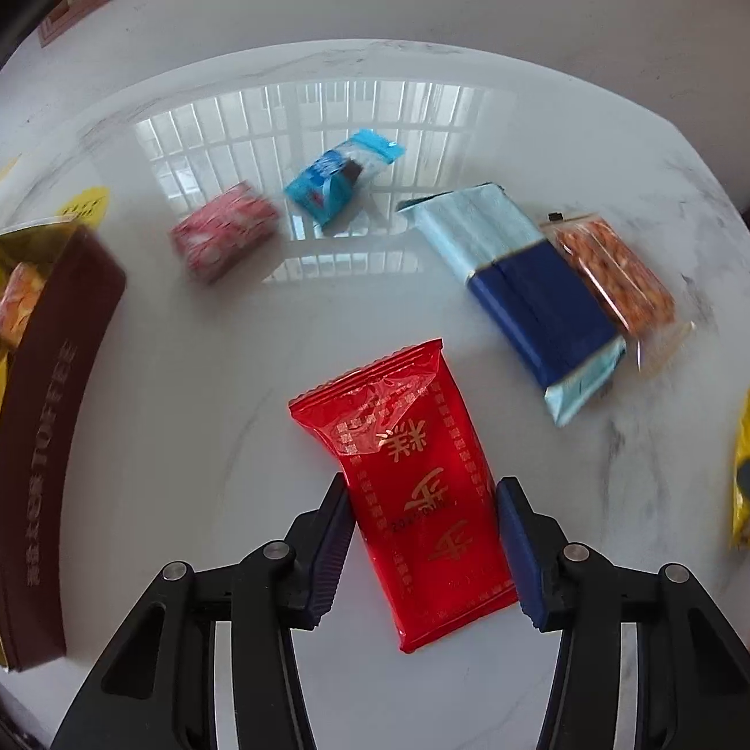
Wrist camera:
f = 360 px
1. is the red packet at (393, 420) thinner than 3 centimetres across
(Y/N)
N.
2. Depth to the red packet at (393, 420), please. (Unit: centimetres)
10.5 centimetres.
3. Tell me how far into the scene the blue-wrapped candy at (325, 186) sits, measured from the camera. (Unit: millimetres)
143 millimetres.
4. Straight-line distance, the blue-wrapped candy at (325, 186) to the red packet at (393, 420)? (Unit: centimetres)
11.8 centimetres.
